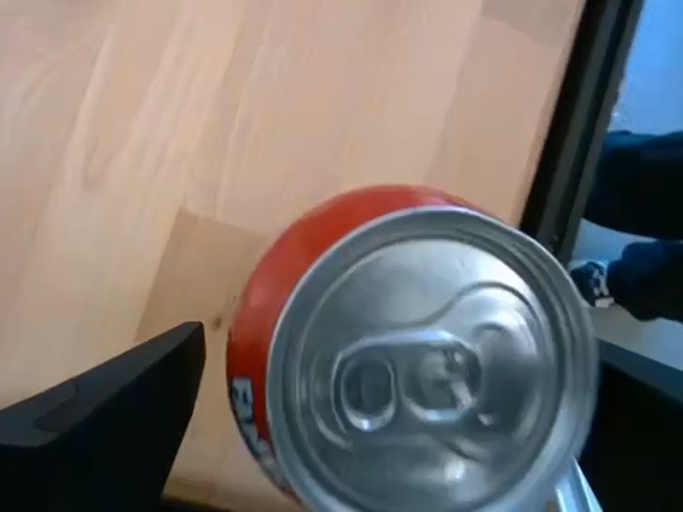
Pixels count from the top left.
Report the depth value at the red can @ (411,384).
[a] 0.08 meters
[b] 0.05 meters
[a] 0.08 meters

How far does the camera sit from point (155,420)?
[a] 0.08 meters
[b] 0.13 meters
[a] 0.08 meters

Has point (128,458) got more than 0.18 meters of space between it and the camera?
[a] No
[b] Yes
[a] No

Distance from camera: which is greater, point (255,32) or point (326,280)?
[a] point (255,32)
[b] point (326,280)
[a] point (255,32)

